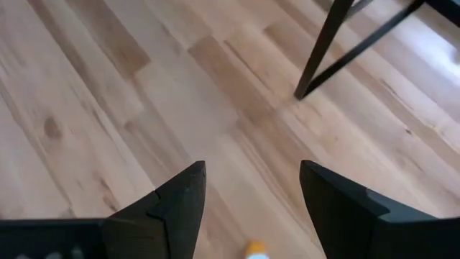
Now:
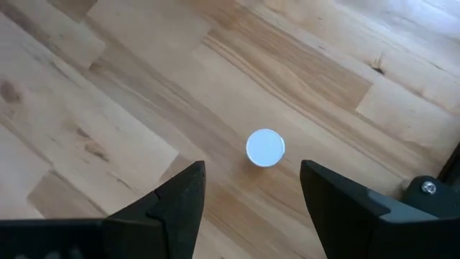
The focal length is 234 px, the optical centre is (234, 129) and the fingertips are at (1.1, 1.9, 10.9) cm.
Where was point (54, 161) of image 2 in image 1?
[73, 203]
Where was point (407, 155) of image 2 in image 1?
out of view
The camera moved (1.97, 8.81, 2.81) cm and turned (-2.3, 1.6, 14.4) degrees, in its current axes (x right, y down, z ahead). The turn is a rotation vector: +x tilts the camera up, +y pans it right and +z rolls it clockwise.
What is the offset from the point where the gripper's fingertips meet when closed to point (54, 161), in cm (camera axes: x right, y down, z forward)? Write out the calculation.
Match in image 1: (73, 203)
Lens distortion: small
Without the rotation = (73, 203) rotated by (2.3, -1.6, -14.4) degrees = (88, 233)
Disparity in y = 233 − 161 = 72 px
Pixels from centre = 233 − 129 = 104 px
Depth = (focal length × move down − pixels from centre × move ahead) / disparity = (234 × 8.81 − 104 × 2.81) / 72 = (2061.54 − 292.24) / 72 = 1769.3 / 72 = 24.6 cm
Right of the camera ≈ -19.3 cm
Down from the camera ≈ 3.5 cm
From the fingertips = (right, down, depth) − fingertips = (-19.3, 3.5, 24.6) − (1.1, 1.9, 10.9) = (-20.4, 1.6, 13.7) cm
Between the fingers? no
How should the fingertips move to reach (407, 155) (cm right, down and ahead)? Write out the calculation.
Match in image 1: out of view, so can't triangulate
Estimated depth ≈ 21.0 cm
Right of the camera ≈ 15.8 cm
Down from the camera ≈ 2.4 cm
From the fingertips = (right, down, depth) − fingertips = (15.8, 2.4, 21.0) − (1.1, 1.9, 10.9) = (14.7, 0.5, 10.1) cm
Between the fingers? no
